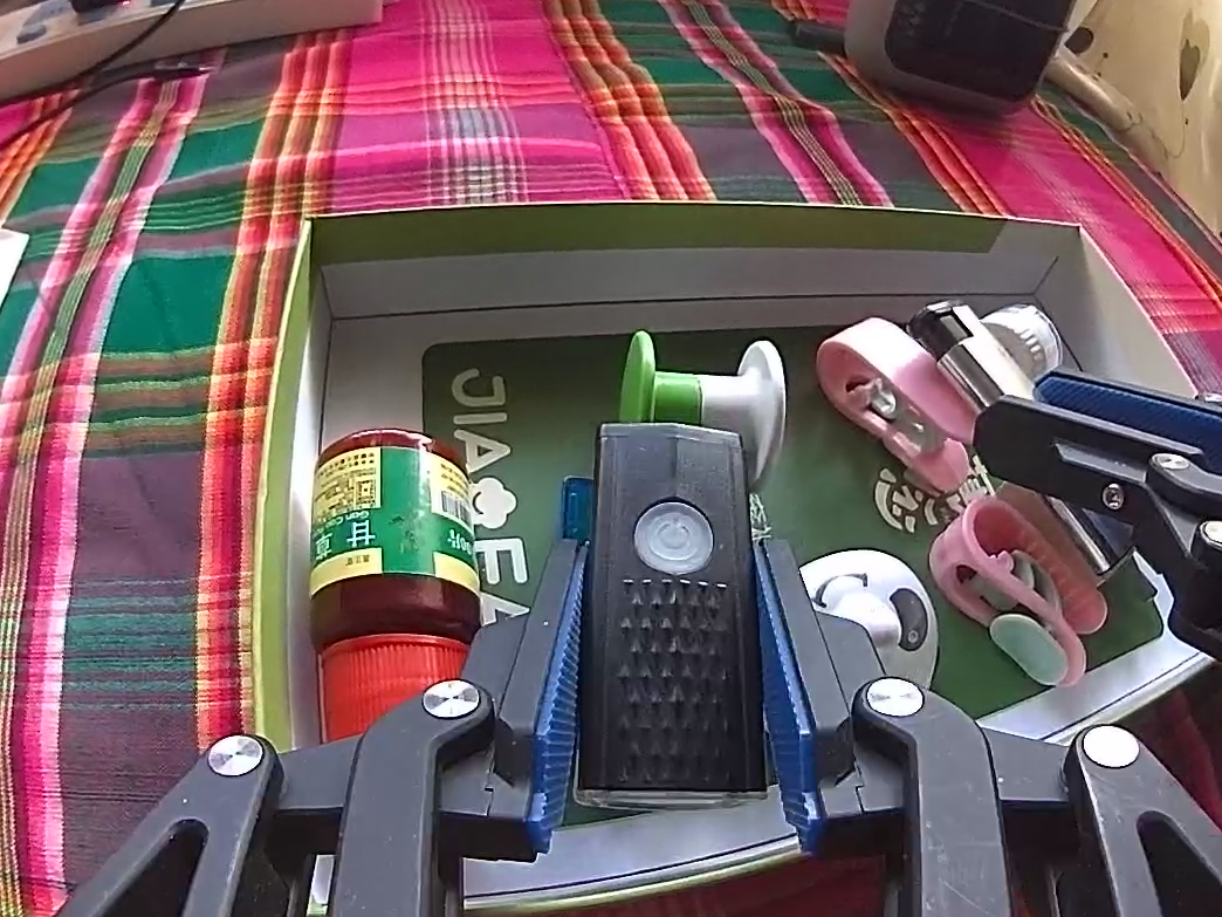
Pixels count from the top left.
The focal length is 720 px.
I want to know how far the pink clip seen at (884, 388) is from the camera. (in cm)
17.9 cm
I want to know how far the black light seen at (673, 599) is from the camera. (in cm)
10.7 cm
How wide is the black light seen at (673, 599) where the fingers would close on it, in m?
0.026 m
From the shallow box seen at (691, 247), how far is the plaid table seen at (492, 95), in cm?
13.4 cm
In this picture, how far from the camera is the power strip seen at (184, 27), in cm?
25.7 cm
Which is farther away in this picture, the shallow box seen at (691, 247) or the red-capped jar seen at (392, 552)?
The shallow box
